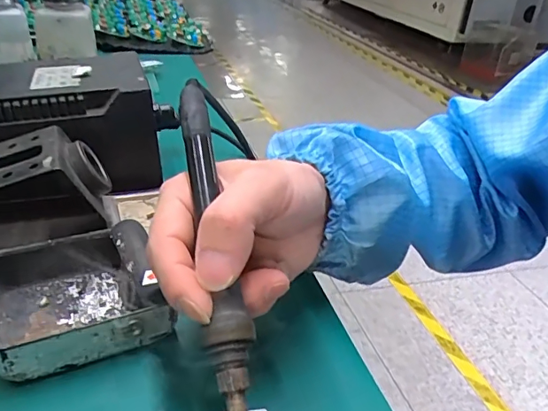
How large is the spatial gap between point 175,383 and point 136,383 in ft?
0.06

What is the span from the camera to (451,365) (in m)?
1.25

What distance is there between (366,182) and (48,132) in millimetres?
208

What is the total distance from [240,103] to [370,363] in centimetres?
185.2

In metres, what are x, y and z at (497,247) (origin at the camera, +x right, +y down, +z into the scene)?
(0.170, 0.032, 0.385)

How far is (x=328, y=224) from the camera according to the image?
0.883 ft

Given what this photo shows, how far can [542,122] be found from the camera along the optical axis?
0.31 meters

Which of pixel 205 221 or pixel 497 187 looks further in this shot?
pixel 497 187

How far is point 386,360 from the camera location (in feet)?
4.06

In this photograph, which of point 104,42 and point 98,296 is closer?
point 98,296

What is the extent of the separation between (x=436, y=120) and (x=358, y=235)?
0.17 meters

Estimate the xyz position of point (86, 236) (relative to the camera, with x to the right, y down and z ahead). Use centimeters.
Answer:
(-11.6, 1.9, 29.9)

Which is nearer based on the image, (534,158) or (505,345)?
(534,158)

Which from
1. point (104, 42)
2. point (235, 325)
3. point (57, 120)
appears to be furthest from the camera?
point (104, 42)

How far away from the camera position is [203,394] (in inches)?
9.28

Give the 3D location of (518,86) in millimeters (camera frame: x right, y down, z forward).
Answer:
(165, -81, 342)

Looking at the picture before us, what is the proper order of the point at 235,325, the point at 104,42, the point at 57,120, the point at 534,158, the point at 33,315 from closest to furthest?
1. the point at 235,325
2. the point at 33,315
3. the point at 534,158
4. the point at 57,120
5. the point at 104,42

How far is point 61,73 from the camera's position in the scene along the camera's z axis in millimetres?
379

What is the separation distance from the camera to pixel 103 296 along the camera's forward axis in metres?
0.29

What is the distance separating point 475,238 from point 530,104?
0.10 metres

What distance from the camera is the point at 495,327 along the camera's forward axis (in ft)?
4.52

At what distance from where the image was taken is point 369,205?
0.27 meters

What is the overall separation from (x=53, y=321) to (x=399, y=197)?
20.3 centimetres
